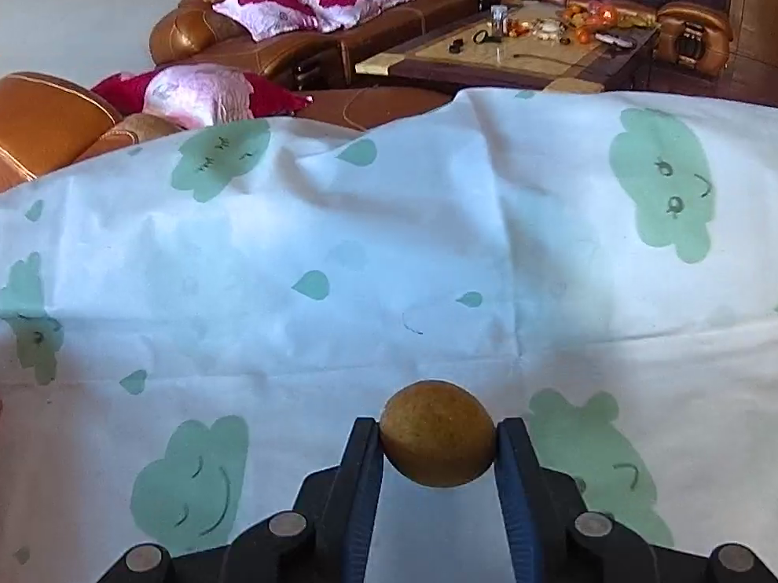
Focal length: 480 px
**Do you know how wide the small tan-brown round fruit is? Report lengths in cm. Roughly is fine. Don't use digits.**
three centimetres

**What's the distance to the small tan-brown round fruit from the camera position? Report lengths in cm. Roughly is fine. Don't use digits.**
eleven centimetres

